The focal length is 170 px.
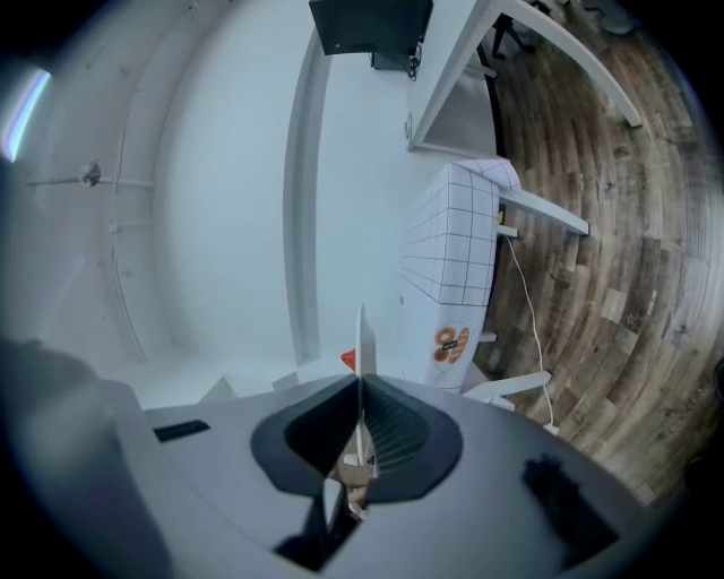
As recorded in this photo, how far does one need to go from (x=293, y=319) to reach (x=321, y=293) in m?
0.237

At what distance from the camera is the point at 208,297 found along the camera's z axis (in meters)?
0.822

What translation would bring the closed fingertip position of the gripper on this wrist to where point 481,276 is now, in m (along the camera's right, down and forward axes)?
(0.328, -0.079, 0.301)

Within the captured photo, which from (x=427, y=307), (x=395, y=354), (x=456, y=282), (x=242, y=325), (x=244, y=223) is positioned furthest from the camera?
(x=395, y=354)

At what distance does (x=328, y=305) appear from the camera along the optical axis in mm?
1006

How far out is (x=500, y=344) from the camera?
1.041 metres

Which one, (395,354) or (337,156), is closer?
(337,156)

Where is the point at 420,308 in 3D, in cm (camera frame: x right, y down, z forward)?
(21.0, 8.1, 60.2)

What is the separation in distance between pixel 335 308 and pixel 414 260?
0.547 m

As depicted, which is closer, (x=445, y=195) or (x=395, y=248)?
(x=445, y=195)

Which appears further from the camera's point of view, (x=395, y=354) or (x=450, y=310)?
(x=395, y=354)

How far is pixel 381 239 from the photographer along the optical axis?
2.974 feet

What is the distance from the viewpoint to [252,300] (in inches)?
32.64

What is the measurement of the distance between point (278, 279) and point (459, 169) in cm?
85.6

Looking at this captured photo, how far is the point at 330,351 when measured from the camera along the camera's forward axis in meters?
1.093

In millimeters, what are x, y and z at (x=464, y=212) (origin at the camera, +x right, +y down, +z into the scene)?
(264, -192, 385)

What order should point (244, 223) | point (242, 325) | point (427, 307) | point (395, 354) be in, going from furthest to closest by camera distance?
1. point (395, 354)
2. point (242, 325)
3. point (244, 223)
4. point (427, 307)

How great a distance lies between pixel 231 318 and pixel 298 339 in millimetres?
429

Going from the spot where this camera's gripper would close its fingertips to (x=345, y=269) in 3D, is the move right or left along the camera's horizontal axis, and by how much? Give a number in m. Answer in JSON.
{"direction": "left", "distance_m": 0.090}

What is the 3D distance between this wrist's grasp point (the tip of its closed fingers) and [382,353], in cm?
107.6

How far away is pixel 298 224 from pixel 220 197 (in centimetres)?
45.7

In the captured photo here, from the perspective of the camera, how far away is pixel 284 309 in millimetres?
848

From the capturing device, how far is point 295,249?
0.912 meters

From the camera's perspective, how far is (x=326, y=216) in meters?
0.870

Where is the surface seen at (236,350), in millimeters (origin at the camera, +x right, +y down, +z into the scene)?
(-812, 414, 918)

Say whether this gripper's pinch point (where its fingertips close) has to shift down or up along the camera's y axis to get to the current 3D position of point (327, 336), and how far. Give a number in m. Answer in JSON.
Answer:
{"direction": "down", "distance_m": 0.273}

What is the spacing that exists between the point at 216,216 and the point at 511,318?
1.944 metres
